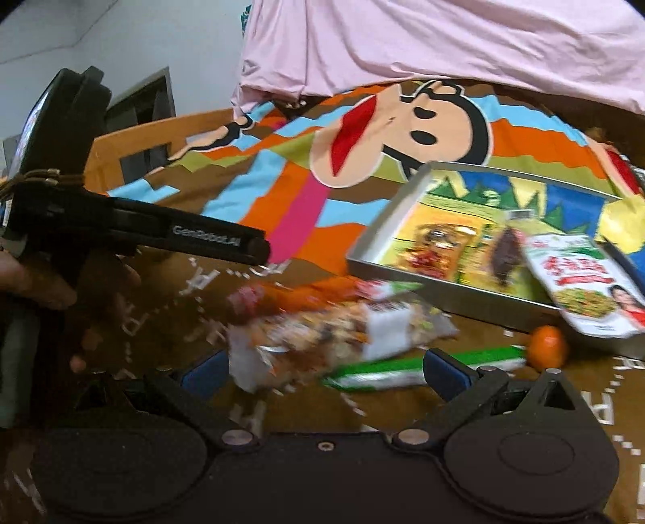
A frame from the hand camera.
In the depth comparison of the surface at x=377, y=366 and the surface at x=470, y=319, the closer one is the surface at x=377, y=366.
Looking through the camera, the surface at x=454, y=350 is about 19.6 centimeters away.
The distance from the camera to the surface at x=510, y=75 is 42.9 centimeters.
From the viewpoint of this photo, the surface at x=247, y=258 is 14.9 centimeters away.
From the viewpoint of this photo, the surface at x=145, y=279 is 23.8 centimeters away.
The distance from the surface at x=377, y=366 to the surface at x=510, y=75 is 63.6 centimeters.
